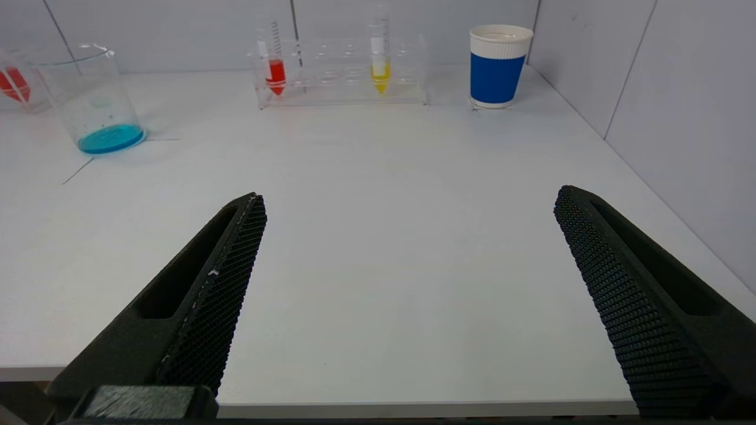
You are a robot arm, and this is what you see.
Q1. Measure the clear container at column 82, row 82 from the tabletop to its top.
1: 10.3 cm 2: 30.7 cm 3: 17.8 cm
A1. 1

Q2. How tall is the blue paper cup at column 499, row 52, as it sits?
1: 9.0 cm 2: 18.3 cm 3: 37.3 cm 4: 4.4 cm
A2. 1

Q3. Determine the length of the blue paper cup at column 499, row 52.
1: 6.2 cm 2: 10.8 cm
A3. 2

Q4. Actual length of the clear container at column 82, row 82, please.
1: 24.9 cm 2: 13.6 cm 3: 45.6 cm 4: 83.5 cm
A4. 2

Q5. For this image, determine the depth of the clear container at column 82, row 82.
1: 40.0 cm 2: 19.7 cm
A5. 1

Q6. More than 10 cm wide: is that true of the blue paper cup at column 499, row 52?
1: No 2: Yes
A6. 1

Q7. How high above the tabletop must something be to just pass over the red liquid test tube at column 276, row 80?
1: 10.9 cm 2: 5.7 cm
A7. 2

